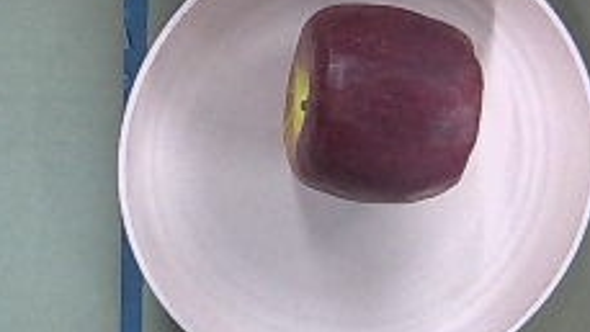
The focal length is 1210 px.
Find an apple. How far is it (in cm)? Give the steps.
Position in the image: (385, 99)
Endpoints: (371, 202), (396, 5)
Span in pixels = √((396 − 371)² + (202 − 5)²) = 199 px
True span ≈ 7.4 cm
Distance = focal length × true span ÷ span in pixels = 1210 × 7.4 ÷ 199 = 45.0 cm
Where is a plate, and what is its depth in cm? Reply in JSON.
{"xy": [320, 292], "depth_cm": 52.8}
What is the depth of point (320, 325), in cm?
52.9
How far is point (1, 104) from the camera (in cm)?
50.5
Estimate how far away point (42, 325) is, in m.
0.53
